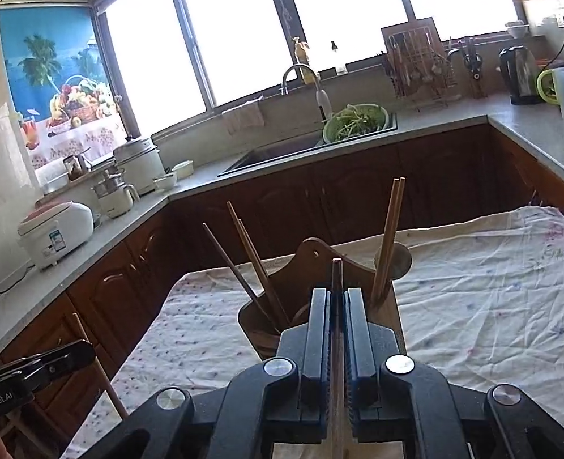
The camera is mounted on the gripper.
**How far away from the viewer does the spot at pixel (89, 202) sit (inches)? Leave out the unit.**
66.8

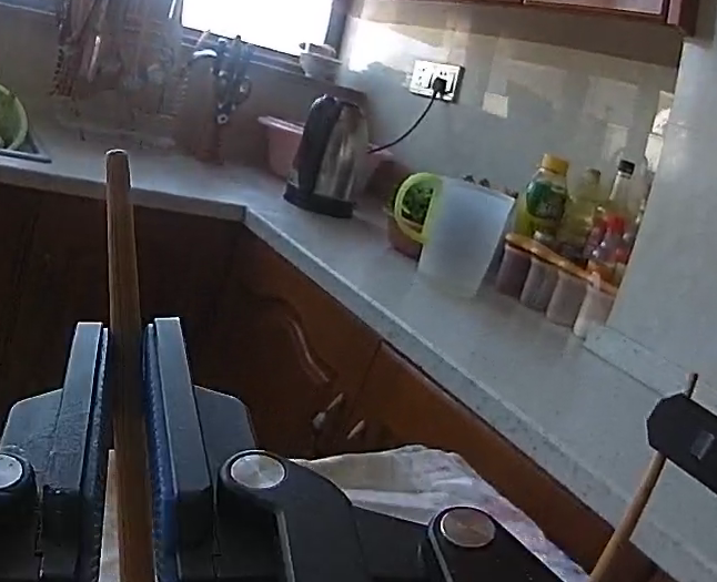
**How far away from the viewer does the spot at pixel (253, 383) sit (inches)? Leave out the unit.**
43.8

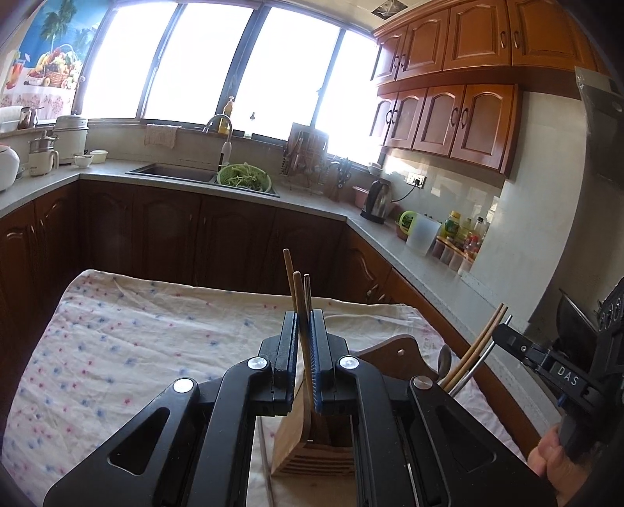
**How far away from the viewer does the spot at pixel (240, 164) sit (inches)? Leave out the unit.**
50.9

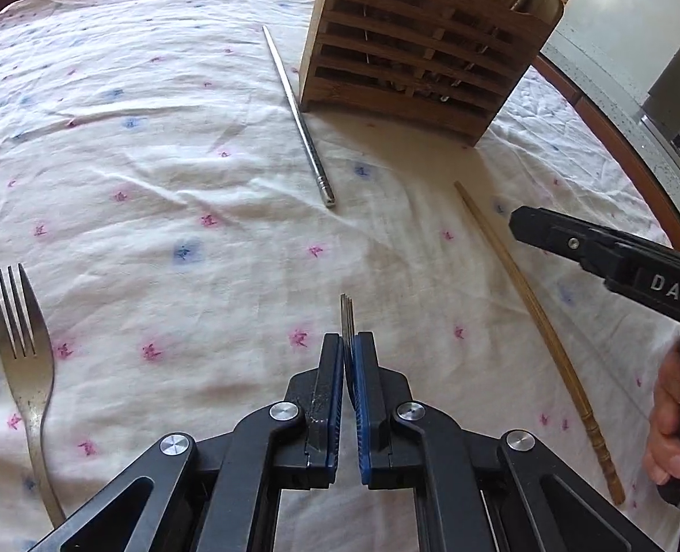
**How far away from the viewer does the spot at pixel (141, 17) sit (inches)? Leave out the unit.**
9.3

